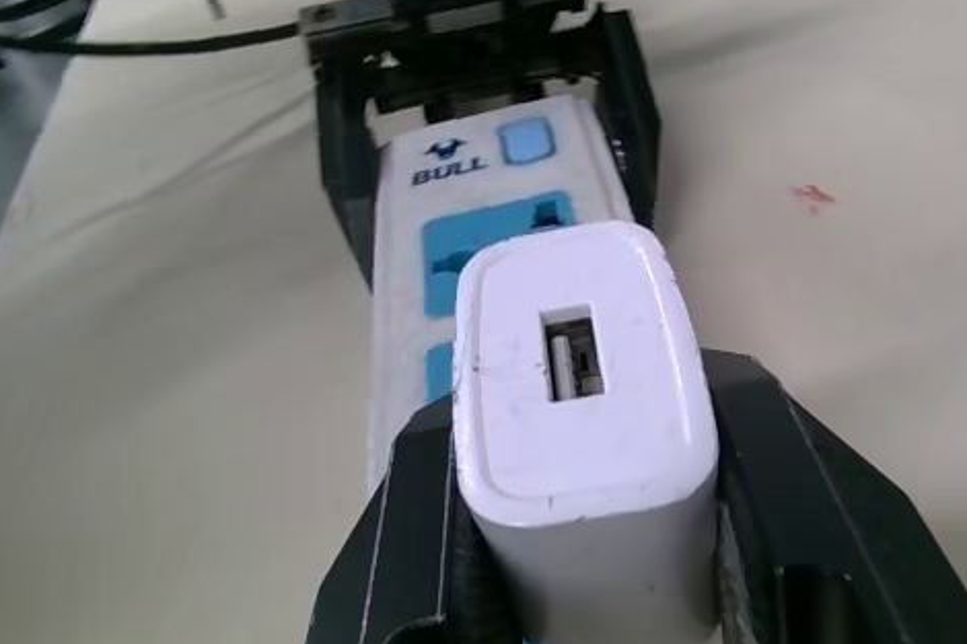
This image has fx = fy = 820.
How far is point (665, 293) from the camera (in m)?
0.086
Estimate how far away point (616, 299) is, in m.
0.086
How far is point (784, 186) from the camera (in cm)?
20.5
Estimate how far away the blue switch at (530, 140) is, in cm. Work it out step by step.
Physical span ~ 1.2 cm
Edge pixels: (502, 148), (552, 135)
Apparent span = sqrt((552 - 502)**2 + (148 - 135)**2) = 52 px
Distance from the camera = focal length * physical span / apparent span = 820 * 1.2 / 52 = 18.9 cm
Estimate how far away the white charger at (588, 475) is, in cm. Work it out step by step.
Physical span ~ 2.3 cm
Edge pixels: (459, 489), (717, 463)
Apparent span = sqrt((717 - 459)**2 + (489 - 463)**2) = 259 px
Distance from the camera = focal length * physical span / apparent span = 820 * 2.3 / 259 = 7.3 cm
